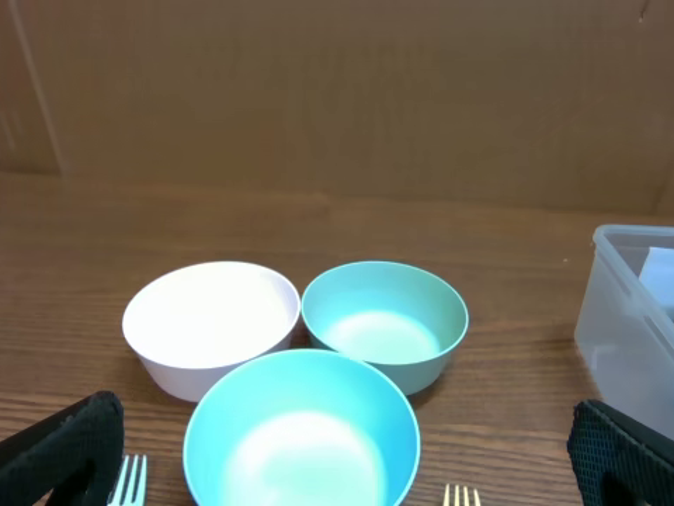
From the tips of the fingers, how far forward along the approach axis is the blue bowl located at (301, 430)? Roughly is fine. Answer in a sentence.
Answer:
Measured along the approach axis, the fingertips are short of the blue bowl located at (301, 430) by 5 in.
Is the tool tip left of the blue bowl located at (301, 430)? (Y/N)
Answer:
N
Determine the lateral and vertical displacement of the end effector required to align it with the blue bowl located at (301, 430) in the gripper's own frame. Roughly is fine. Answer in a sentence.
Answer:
To center the blue bowl located at (301, 430) on the tool axis, the gripper moves 1 in to the left and 6 in down.
